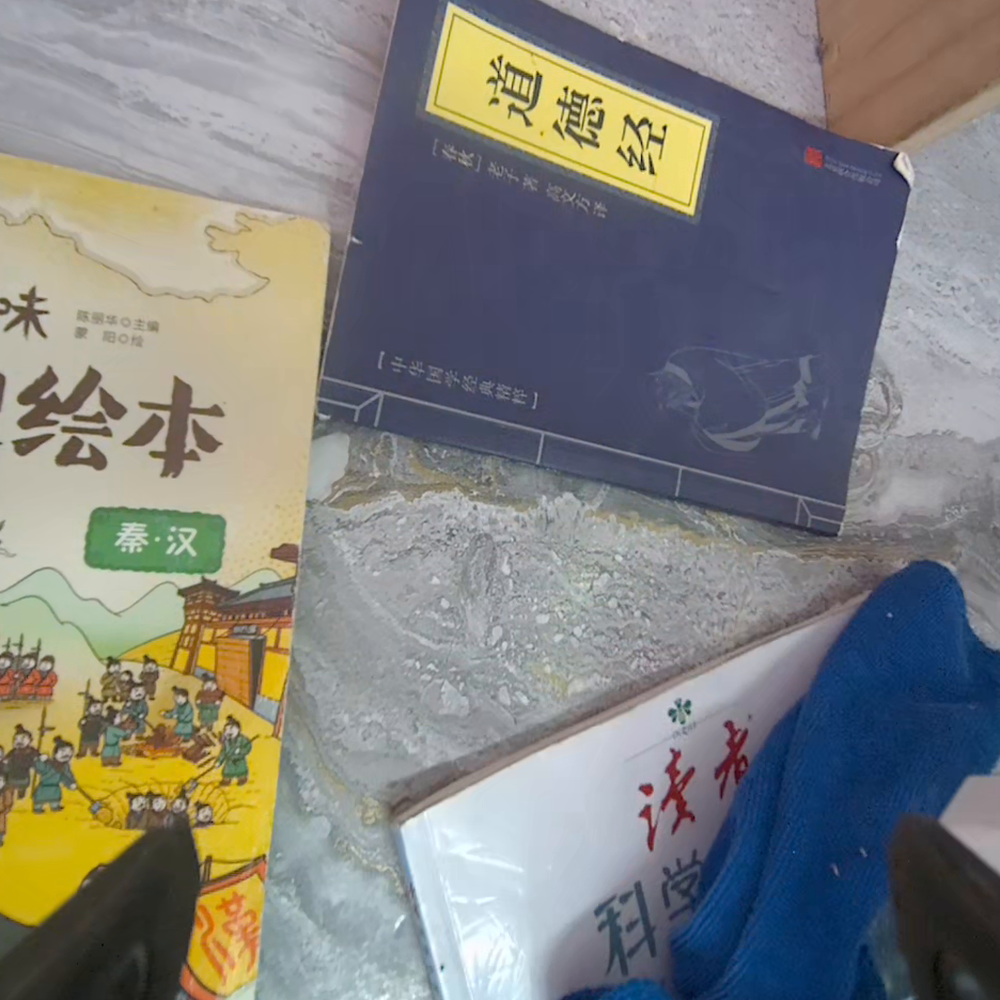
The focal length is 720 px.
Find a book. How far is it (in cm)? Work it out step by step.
Position in the image: (619, 254)
Edges: (572, 472), (666, 61)
Span in pixels = √((666 − 572)² + (472 − 61)²) = 422 px
True span ≈ 12.9 cm
Depth = focal length × true span / span in pixels = 720 × 12.9 / 422 = 22.0 cm
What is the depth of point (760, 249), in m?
0.24
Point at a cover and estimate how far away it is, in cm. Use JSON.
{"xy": [555, 855], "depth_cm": 21.4}
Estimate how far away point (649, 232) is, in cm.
23.2
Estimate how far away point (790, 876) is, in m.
0.22
